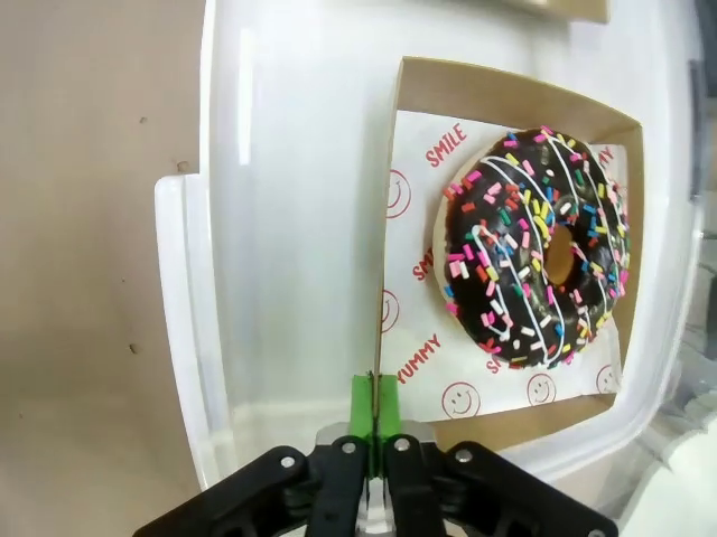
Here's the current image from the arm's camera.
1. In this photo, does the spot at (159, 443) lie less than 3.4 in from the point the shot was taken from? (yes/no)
no
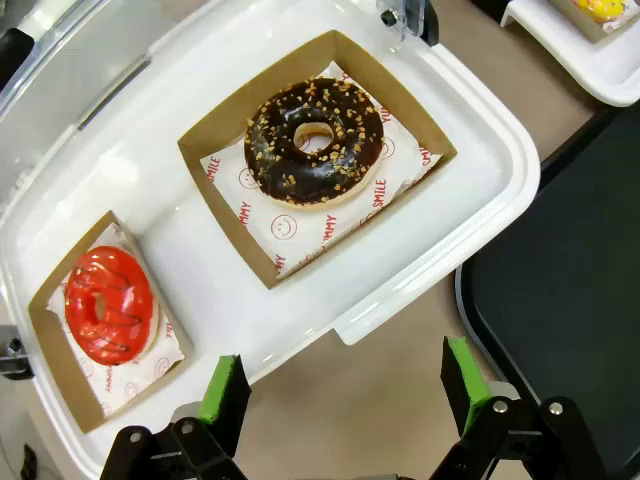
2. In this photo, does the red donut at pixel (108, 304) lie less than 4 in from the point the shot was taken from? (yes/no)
no
